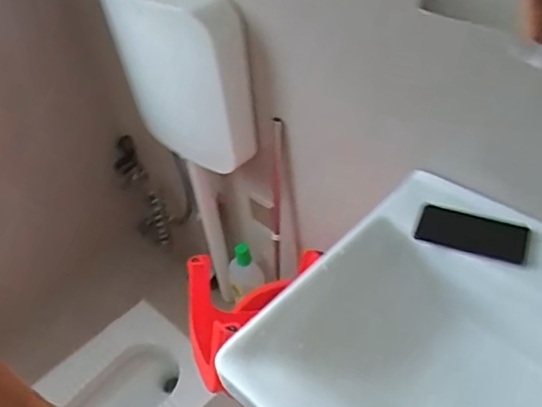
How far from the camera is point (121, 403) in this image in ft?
5.888

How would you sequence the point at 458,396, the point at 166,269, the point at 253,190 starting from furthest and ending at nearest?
the point at 166,269 > the point at 253,190 > the point at 458,396

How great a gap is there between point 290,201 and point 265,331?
579mm

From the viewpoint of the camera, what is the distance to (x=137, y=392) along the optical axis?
1801mm

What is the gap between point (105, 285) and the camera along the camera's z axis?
1.995 m

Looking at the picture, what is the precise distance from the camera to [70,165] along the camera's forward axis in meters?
2.057

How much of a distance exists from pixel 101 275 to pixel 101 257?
67 mm

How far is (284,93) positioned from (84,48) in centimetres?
112.6

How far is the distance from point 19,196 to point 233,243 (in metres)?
0.963

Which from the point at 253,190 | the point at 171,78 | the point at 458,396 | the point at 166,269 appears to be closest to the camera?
the point at 458,396

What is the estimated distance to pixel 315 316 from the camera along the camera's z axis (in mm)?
794

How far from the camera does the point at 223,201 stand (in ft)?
5.060

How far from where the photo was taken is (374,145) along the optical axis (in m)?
1.050

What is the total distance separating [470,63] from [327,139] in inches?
16.02

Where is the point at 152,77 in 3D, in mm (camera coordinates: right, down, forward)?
(-264, -280, 1203)

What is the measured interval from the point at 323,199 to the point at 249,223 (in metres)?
0.372

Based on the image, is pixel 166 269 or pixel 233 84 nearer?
pixel 233 84

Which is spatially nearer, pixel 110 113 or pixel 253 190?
pixel 253 190

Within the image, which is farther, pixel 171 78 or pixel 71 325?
pixel 71 325

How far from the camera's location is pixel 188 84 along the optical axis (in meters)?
1.156

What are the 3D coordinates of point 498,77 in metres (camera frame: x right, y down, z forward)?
(0.314, -0.174, 0.751)

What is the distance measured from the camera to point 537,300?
2.554ft

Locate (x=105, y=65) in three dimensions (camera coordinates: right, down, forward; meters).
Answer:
(-0.590, -0.489, 1.932)
